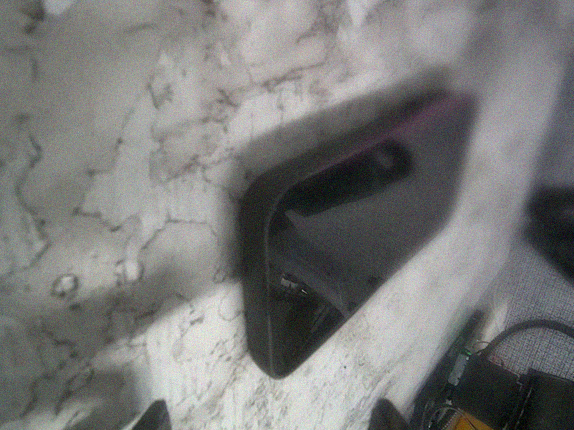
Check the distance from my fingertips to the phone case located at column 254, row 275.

37 mm

